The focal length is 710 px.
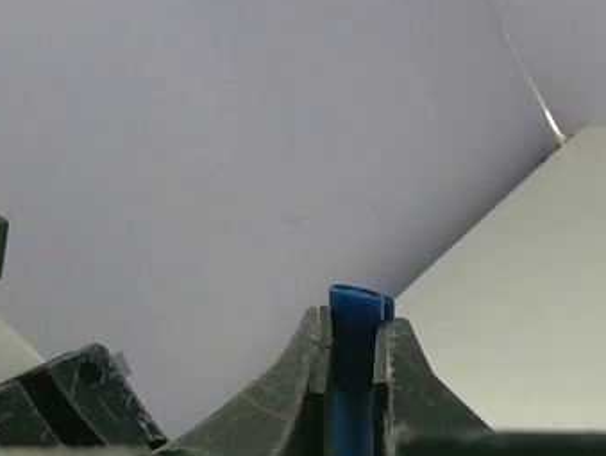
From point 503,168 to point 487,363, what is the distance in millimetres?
392

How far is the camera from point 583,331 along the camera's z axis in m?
0.609

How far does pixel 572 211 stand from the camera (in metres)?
0.778

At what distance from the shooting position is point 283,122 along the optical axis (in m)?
0.830

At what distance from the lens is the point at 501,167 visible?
964mm

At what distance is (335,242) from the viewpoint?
877mm

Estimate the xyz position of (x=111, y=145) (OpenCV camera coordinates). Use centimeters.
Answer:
(-19.5, -8.5, 76.0)

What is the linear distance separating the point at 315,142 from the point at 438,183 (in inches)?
7.35

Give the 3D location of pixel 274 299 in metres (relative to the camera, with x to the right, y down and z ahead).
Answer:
(-0.033, 0.086, 0.854)

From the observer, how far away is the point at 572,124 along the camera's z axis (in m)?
0.960

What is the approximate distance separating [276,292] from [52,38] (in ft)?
1.185

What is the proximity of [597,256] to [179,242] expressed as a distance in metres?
0.449

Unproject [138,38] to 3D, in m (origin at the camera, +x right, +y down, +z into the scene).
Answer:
(-0.168, -0.196, 0.756)

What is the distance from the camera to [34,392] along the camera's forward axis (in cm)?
21.6

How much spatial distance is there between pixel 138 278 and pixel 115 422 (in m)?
0.585

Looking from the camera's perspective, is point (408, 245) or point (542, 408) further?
point (408, 245)

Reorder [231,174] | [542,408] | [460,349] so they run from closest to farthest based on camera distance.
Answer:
[542,408] → [460,349] → [231,174]

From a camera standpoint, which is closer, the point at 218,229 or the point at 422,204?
the point at 218,229

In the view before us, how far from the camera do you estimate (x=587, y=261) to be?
68.8 cm

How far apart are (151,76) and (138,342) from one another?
0.287 metres

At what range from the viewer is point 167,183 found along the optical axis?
0.787 m

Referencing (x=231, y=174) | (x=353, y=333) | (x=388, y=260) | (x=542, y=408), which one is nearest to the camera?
(x=353, y=333)
